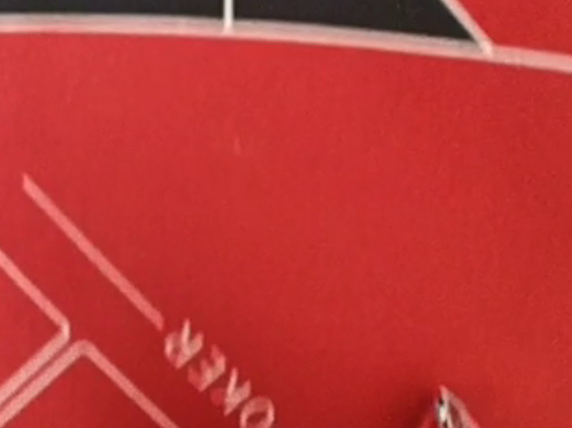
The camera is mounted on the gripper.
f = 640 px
Camera-to-point (422, 41) range?
A) 54 mm B) 97 mm
B)
Depth to point (233, 360), please.
A) 985 mm B) 450 mm C) 205 mm D) 94 mm
D)
Is point (286, 201) nearer than 210 mm to the camera or not?
A) No B) Yes
B)
Please give distance of point (233, 360) from point (286, 201). (Unit: millimeters)
25 mm.
